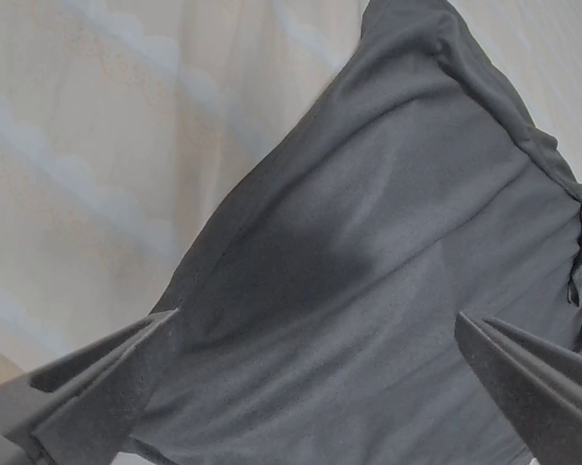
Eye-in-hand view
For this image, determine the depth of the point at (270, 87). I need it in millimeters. The depth is 150 mm.
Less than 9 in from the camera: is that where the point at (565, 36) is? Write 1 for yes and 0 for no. 0
